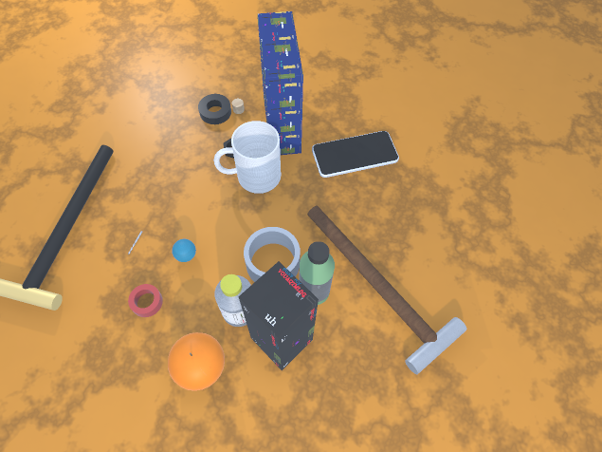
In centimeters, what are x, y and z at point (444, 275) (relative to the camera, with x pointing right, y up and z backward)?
(24.7, -8.6, -81.7)

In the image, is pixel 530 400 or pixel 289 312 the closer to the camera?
pixel 289 312

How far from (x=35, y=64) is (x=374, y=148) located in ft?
2.50

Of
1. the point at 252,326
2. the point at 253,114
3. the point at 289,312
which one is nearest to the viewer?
the point at 289,312

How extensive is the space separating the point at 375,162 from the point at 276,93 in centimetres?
24.9

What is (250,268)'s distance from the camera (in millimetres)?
766

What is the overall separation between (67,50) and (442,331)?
97.8 centimetres

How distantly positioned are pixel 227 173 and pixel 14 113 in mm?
479

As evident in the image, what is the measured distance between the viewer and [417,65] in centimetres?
105.0

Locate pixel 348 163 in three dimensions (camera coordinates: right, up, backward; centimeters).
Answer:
(9.1, 12.0, -91.3)

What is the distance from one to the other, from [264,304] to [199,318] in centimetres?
23.7

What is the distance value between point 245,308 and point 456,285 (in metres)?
0.39

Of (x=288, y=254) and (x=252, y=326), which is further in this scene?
(x=288, y=254)

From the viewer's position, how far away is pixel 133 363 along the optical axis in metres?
0.74

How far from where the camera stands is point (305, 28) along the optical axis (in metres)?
1.10

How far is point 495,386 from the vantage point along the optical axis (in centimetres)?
73.3

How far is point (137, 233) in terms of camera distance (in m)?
0.85

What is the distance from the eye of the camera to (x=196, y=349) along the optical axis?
0.68 metres

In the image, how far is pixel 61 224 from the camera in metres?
0.82

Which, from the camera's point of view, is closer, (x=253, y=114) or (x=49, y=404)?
(x=49, y=404)

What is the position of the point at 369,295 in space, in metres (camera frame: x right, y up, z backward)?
(0.115, -0.117, -0.798)

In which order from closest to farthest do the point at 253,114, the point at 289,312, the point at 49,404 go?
the point at 289,312, the point at 49,404, the point at 253,114

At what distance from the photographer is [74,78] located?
1.02m
